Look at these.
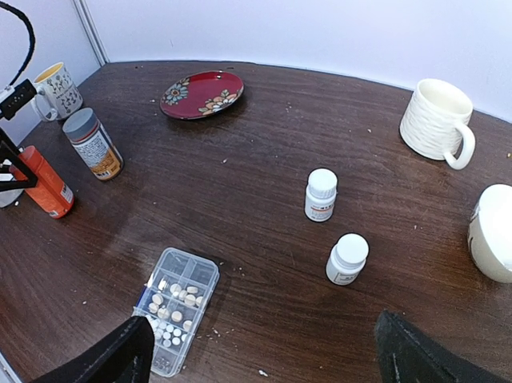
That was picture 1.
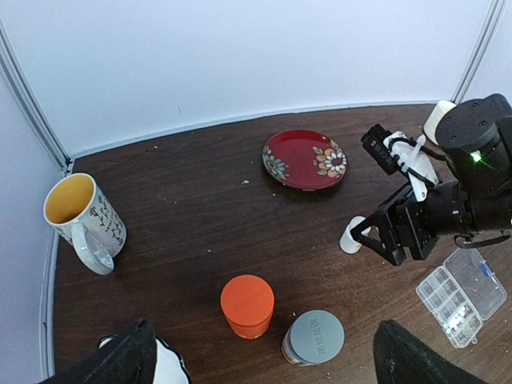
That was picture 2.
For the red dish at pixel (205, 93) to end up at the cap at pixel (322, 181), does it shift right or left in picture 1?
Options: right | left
right
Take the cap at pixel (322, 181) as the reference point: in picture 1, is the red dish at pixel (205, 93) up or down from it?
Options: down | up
up
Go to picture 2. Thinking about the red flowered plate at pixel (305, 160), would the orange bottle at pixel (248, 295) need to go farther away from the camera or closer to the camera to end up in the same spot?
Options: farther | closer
farther
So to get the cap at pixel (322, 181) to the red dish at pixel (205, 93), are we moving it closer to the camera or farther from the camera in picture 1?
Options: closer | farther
farther
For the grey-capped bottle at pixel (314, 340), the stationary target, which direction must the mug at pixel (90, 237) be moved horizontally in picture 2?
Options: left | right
right
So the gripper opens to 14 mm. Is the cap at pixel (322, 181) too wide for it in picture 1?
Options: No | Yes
Yes
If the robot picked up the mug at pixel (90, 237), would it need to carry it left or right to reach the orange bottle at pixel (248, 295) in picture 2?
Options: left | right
right
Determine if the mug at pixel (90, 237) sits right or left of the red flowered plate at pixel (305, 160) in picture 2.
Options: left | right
left
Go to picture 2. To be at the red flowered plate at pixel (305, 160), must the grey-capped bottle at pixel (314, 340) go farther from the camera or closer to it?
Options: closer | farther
farther
